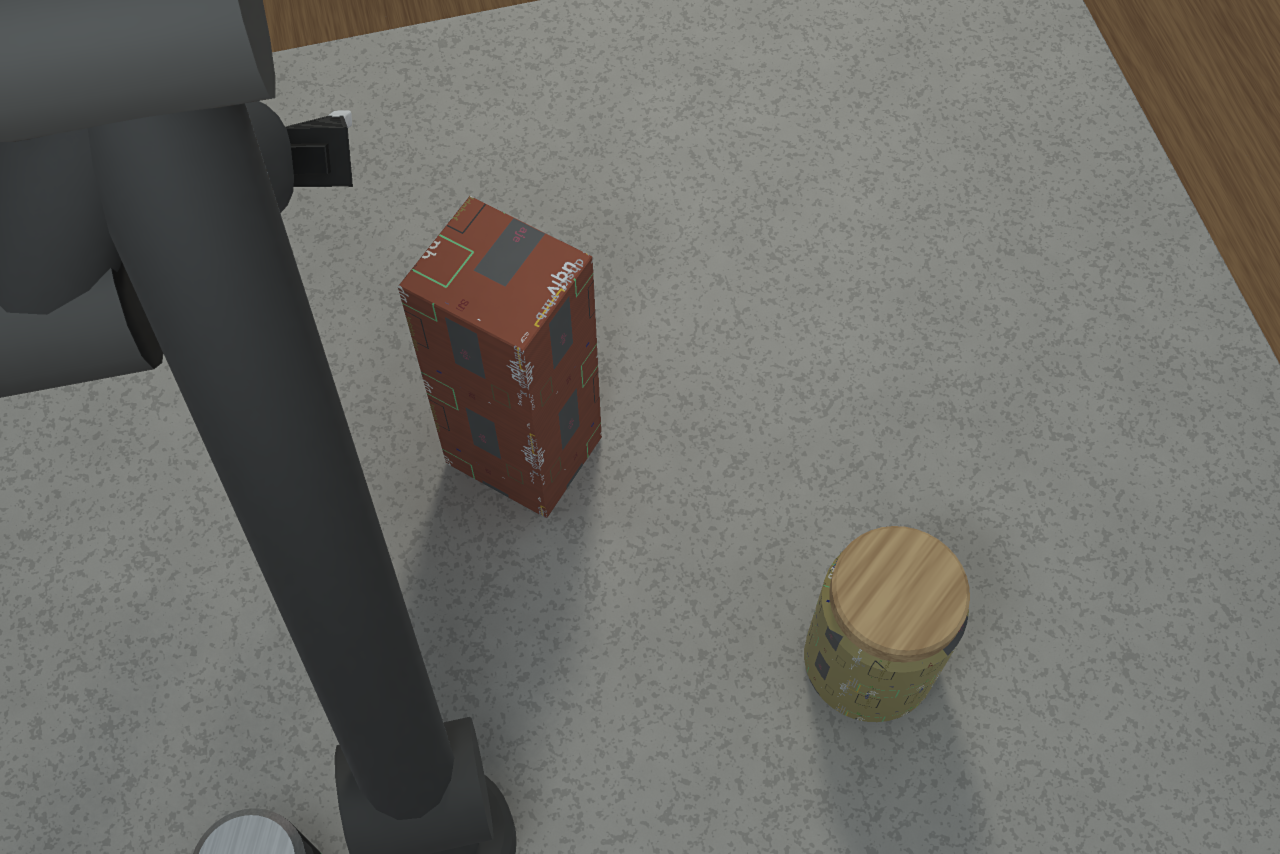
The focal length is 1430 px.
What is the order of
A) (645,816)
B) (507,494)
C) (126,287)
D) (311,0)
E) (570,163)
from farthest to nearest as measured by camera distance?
(311,0) > (570,163) > (507,494) > (645,816) > (126,287)

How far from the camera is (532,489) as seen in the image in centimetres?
84.7

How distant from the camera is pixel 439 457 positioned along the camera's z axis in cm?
89.5

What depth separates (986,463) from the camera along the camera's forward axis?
0.894 metres

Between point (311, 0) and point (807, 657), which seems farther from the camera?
point (311, 0)

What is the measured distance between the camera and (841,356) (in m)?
0.929

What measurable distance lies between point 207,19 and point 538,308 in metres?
0.393

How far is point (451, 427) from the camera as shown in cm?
83.6

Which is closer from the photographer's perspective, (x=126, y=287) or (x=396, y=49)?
(x=126, y=287)

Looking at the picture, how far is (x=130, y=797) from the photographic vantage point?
31.42 inches

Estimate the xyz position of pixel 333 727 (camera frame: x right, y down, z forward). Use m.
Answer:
(-0.127, 0.125, 0.595)

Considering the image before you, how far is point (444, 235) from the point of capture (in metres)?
0.728

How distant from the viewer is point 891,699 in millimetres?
773

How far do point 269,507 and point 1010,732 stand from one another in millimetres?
507

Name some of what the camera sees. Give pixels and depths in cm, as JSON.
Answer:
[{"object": "box", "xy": [507, 352], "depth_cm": 70.7}]

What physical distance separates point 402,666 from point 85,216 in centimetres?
24.7

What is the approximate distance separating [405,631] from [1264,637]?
54.2 centimetres

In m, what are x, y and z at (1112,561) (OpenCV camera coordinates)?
(0.285, 0.081, 0.864)
